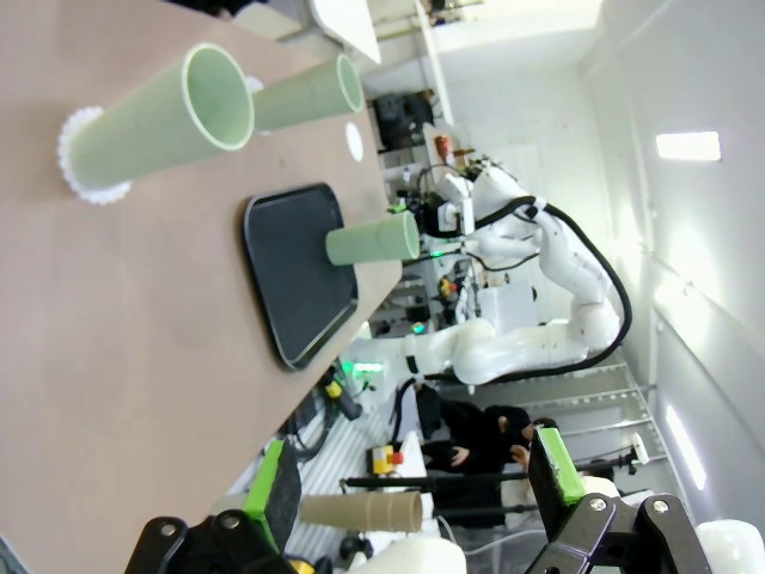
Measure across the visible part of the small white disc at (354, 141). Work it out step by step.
Actual size ≈ 10.3 cm
Edges: (348, 122), (361, 161)
Apparent size = √((361 − 348)² + (161 − 122)²) = 41 px
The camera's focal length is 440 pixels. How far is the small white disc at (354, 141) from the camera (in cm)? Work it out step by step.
Distance = focal length × actual size / apparent size = 440 × 10.3 / 41 = 110.5 cm
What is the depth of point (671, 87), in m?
2.59
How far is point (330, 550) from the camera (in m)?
0.90
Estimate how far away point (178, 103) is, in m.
0.25
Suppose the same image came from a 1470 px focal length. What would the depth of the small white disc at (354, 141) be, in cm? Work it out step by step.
Distance = focal length × actual size / apparent size = 1470 × 10.3 / 41 = 369.3 cm
